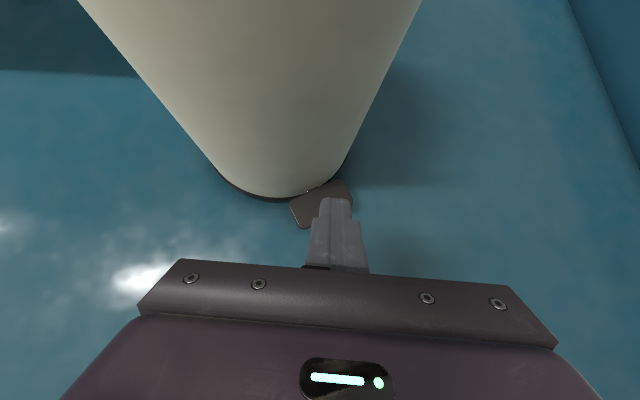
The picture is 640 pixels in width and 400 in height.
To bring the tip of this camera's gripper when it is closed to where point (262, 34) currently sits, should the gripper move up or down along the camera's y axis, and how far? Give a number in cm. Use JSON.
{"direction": "up", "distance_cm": 8.1}

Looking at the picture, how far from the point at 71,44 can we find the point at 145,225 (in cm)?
37.9

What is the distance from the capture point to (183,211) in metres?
0.36

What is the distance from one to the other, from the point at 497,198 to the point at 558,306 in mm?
201

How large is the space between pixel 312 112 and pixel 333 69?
1.45 inches

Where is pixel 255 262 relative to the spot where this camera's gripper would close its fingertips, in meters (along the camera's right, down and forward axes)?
(-0.110, 0.089, 0.188)

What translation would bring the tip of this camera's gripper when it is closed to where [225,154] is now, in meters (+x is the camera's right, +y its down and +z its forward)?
(-0.105, -0.053, 0.065)

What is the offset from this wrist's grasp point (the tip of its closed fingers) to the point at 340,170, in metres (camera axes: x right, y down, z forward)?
(0.025, -0.059, 0.236)

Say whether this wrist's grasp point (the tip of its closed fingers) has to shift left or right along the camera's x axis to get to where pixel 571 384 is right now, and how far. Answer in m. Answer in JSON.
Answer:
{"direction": "right", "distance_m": 0.043}

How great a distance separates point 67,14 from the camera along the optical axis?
431 millimetres

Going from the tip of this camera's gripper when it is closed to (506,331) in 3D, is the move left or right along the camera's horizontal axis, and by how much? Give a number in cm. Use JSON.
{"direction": "right", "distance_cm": 3.8}

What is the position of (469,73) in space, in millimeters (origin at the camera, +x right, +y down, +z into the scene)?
(331, -280, 504)

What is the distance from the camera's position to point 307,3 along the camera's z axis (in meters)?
0.09

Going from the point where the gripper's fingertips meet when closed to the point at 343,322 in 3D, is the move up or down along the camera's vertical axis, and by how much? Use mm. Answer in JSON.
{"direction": "down", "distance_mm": 24}

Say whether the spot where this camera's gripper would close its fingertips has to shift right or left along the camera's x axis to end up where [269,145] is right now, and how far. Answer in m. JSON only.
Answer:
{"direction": "left", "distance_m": 0.054}

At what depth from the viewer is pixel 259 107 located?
0.15 metres

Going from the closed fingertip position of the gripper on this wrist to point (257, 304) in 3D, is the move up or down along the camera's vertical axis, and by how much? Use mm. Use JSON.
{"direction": "down", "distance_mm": 21}

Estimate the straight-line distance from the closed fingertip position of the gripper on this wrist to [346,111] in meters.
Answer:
0.09

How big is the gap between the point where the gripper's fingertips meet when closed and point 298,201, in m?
0.18

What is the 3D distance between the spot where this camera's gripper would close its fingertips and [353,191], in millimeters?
242
